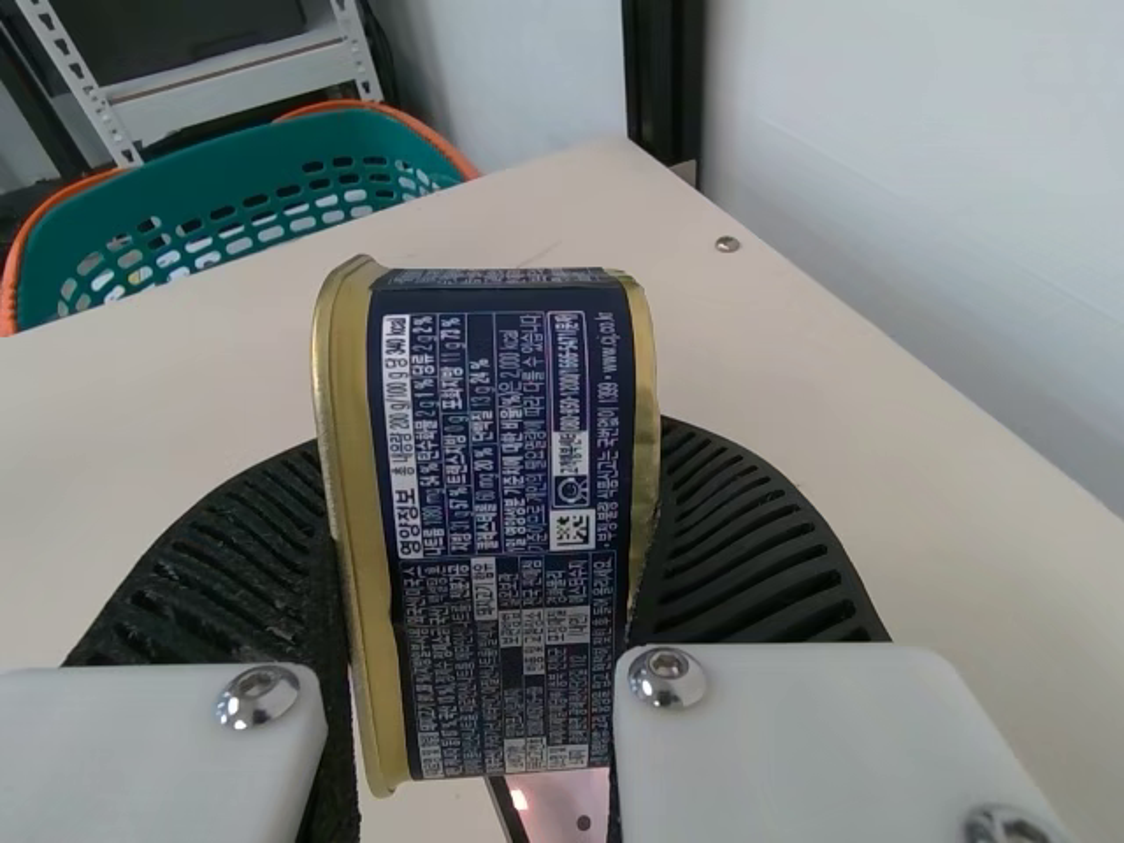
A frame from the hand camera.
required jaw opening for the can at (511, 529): 4.5 cm
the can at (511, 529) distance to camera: 9.5 cm
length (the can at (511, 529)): 7.7 cm
